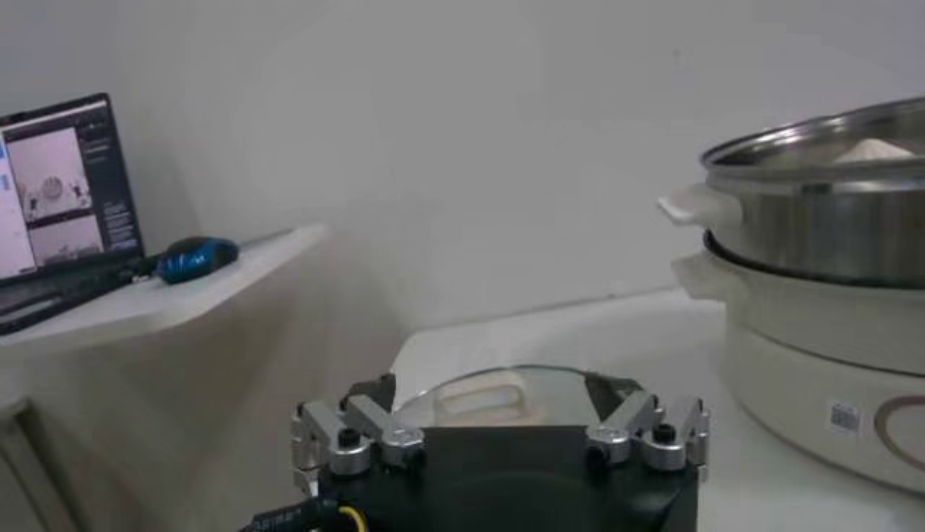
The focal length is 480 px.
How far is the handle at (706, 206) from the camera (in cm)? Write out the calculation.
True span ≈ 6.3 cm
Edges: (659, 206), (740, 206)
Span in pixels = 740 - 659 = 81 px
Depth = focal length * true span / span in pixels = 480 * 6.3 / 81 = 37.3 cm
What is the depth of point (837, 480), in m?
0.33
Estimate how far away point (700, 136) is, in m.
0.65
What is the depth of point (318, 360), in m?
0.83
